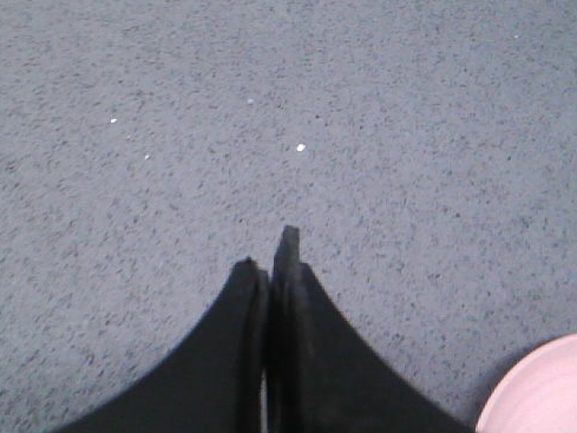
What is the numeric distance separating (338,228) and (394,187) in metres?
0.05

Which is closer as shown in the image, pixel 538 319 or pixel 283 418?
pixel 283 418

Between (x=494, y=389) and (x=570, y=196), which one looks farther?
(x=570, y=196)

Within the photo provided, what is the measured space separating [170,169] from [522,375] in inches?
9.18

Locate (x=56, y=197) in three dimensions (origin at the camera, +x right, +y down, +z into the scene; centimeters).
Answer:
(-14.3, -1.2, 35.4)

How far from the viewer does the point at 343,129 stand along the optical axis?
0.40 meters

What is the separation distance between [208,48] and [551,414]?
0.32 meters

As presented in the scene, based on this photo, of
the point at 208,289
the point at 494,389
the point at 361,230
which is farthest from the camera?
the point at 361,230

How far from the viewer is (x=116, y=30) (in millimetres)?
430

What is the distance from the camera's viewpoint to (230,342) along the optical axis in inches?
3.40

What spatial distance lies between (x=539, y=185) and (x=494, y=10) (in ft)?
0.58

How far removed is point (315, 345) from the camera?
86mm

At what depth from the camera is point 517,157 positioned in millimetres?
402

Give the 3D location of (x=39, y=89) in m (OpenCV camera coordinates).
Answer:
(-0.173, -0.088, 0.395)

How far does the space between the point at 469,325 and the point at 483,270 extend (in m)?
0.04

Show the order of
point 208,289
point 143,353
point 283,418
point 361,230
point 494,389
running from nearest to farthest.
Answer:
1. point 283,418
2. point 494,389
3. point 143,353
4. point 208,289
5. point 361,230

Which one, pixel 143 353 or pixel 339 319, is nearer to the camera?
pixel 339 319

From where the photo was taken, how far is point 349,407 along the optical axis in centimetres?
7.0

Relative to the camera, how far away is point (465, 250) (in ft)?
1.18

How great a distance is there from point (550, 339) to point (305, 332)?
0.950 feet

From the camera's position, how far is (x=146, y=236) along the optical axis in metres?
0.35

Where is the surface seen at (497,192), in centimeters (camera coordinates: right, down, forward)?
(13.7, -1.6, 38.5)

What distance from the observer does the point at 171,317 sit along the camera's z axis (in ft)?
1.06
